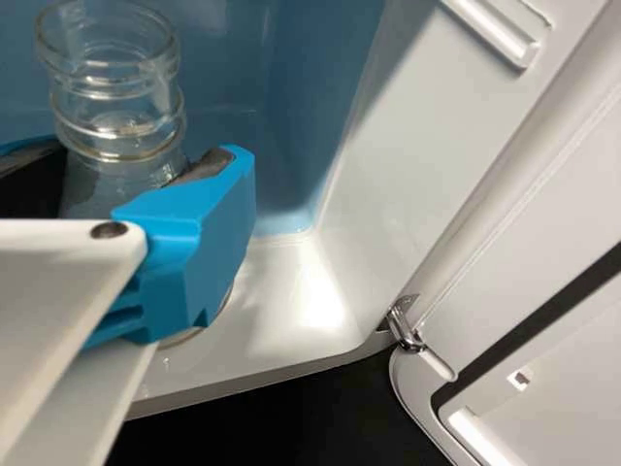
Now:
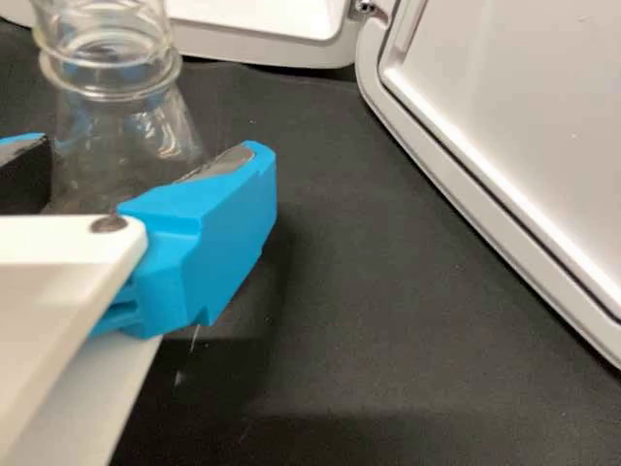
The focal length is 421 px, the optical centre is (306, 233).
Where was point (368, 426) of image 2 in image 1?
out of view
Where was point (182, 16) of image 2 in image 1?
[146, 393]
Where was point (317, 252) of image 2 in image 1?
out of view
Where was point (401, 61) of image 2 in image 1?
[471, 414]
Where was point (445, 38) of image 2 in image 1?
[564, 447]
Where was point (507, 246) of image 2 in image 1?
out of view
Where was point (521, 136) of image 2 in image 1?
out of view
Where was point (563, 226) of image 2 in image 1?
out of view
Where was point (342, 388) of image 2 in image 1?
out of view
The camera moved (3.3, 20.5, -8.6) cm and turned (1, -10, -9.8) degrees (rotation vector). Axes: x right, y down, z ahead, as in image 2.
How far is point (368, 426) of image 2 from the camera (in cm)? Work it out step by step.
Same point in image 1: out of view, so can't triangulate
Depth ~ 16.6 cm
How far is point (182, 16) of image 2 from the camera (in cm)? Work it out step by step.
Same point in image 1: (146, 393)
Lens distortion: small
Without the rotation = (146, 393) rotated by (-1, 10, 9.8) degrees = (201, 370)
Parallax in y = 370 - 16 = 354 px
Pixels from centre = 370 - 233 = 137 px
Depth = (focal length * move down - pixels from centre * move ahead) / parallax = (421 * 20.5 - 137 * (-8.6)) / 354 = (8630.5 - (-1178.2)) / 354 = 9808.7 / 354 = 27.7 cm
